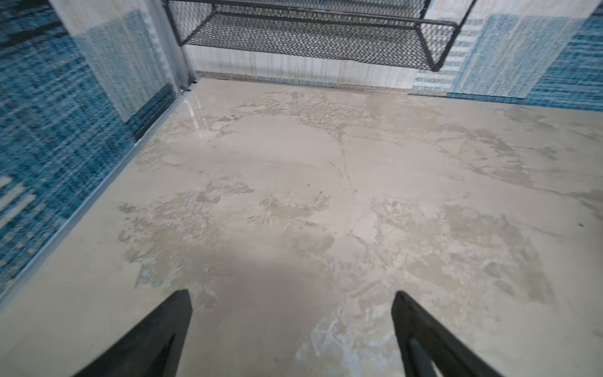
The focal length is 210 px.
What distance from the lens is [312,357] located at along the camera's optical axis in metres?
0.142

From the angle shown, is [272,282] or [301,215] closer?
[272,282]

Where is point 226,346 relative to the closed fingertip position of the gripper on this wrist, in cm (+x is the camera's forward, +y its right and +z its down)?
(5.1, -4.3, 5.5)

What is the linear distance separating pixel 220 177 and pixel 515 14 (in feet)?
1.548

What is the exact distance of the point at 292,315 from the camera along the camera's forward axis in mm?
157

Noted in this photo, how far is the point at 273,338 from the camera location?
149 millimetres

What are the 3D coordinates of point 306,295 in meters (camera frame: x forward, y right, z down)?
(0.166, 0.012, 0.083)

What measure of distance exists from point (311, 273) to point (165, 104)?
1.340 feet

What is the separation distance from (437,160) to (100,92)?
0.448 meters

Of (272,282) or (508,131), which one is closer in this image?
(272,282)

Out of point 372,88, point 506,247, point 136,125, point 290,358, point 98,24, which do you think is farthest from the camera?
point 372,88

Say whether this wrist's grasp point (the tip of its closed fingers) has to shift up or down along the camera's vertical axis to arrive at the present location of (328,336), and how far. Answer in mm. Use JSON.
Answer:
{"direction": "down", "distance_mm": 51}

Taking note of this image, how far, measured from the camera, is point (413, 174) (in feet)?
0.807

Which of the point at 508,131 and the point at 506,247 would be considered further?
the point at 508,131

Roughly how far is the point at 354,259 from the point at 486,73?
16.12 inches

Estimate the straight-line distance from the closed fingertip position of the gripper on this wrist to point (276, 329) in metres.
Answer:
0.076

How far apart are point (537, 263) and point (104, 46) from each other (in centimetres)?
53.0

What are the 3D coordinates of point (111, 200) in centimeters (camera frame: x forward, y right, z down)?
(22.0, -18.6, 1.8)

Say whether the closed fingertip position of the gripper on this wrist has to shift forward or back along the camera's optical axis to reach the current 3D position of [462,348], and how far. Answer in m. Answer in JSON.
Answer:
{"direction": "back", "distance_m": 0.032}

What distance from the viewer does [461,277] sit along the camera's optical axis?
0.175 metres

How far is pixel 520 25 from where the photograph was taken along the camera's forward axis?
314mm

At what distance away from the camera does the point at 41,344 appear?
0.476 ft

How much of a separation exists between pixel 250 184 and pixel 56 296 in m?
0.176

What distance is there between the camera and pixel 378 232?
200 mm

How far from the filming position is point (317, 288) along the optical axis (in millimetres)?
169

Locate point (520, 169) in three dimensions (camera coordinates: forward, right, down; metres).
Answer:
(0.253, 0.277, -0.015)

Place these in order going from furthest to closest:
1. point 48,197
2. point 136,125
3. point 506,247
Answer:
point 136,125 → point 48,197 → point 506,247
